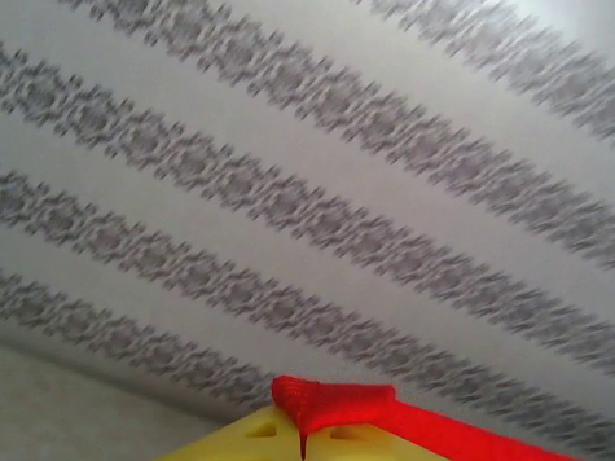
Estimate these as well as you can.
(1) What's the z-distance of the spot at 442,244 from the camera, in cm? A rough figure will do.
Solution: 65
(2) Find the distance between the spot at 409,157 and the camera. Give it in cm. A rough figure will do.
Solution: 61
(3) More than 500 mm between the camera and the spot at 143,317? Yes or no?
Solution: yes
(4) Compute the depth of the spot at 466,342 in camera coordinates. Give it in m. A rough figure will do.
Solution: 0.70
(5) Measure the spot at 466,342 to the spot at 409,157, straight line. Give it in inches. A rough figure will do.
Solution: 11
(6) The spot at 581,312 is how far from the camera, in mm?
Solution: 694
